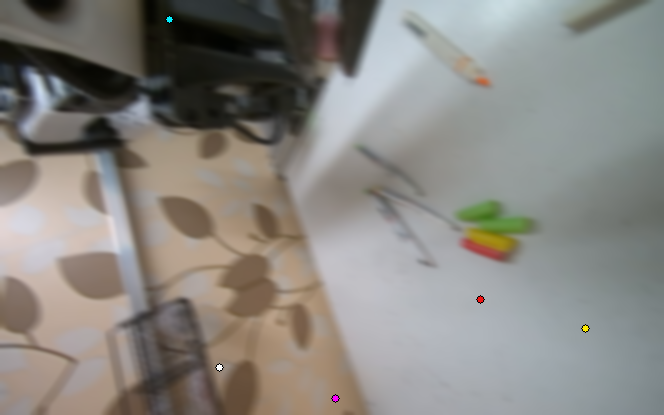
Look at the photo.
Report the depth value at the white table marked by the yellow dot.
Around 8.4 inches.
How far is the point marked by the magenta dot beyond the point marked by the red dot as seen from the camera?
Around 15.0 inches.
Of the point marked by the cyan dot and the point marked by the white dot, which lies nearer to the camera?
The point marked by the cyan dot.
